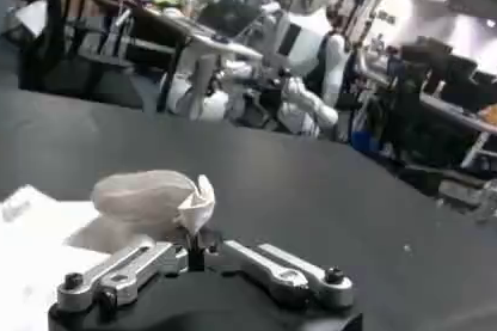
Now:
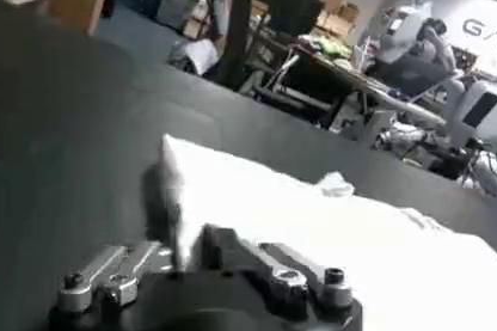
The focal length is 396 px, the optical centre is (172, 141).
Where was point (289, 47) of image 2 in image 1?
[119, 1]
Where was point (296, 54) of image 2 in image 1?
[127, 8]
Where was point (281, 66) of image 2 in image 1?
[114, 23]
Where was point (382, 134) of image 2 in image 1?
[217, 74]
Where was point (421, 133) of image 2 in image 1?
[250, 67]
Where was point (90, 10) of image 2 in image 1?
out of view
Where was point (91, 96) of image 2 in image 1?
out of view
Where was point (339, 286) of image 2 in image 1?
on the gripper
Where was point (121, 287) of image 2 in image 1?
moved
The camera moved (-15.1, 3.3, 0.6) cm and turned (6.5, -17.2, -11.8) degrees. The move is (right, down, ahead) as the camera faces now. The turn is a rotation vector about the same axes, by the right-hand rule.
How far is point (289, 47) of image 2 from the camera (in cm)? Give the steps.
Same point in image 1: (119, 1)
Lens distortion: small
Corrected for the turn = (119, 1) rotated by (-6.5, 17.2, 11.8) degrees = (263, 53)
Parallax in x = 263 - 289 = -26 px
Pixels from centre = 263 - 172 = 91 px
Depth = (focal length × move right - pixels from centre × move ahead) / parallax = (396 × (-15.1) - 91 × 0.6) / (-26) = (-5979.6 - 54.6) / (-26) = -6034.2 / (-26) = 232.1 cm
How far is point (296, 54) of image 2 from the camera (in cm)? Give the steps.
Same point in image 1: (127, 8)
Lens distortion: small
Corrected for the turn = (127, 8) rotated by (-6.5, 17.2, 11.8) degrees = (269, 60)
Parallax in x = 269 - 296 = -27 px
Pixels from centre = 269 - 172 = 97 px
Depth = (focal length × move right - pixels from centre × move ahead) / parallax = (396 × (-15.1) - 97 × 0.6) / (-27) = (-5979.6 - 58.2) / (-27) = -6037.8 / (-27) = 223.6 cm
